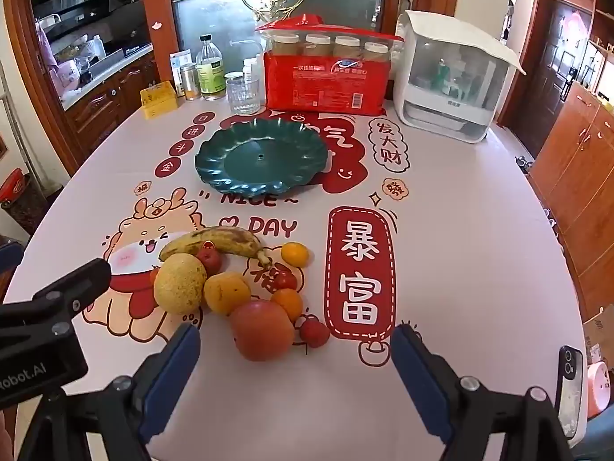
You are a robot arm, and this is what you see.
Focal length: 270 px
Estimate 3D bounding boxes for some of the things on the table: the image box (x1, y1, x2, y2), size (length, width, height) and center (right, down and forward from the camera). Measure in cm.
yellow pear: [153, 253, 207, 314], [6.2, 5.4, 6.6], [-14.1, 7.1, 28.9] cm
small orange fruit: [281, 242, 309, 268], [3.6, 2.3, 2.7], [-1.5, 3.6, 34.7] cm

